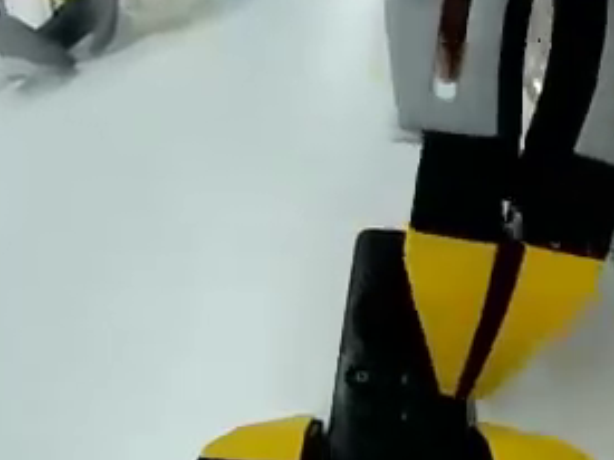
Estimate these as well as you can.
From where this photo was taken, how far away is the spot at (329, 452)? Measured from the camera, the spot at (329, 452) is 10.6 centimetres away.
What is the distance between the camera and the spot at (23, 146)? The camera's distance to the spot at (23, 146) comes out to 31.9 centimetres.
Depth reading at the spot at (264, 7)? Seen from the camera, the spot at (264, 7) lies at a depth of 59.3 centimetres.
